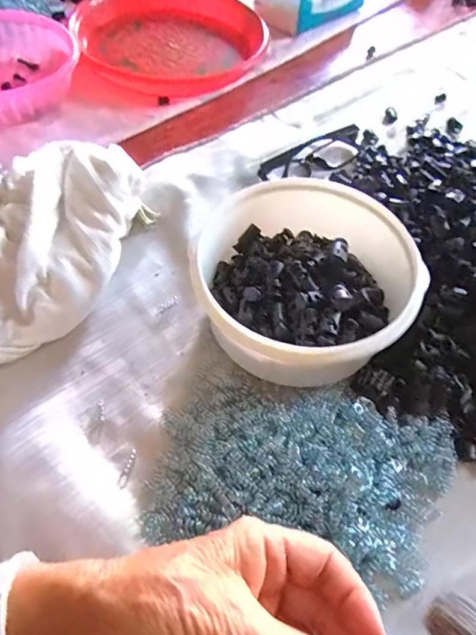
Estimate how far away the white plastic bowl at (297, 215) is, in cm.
35.8
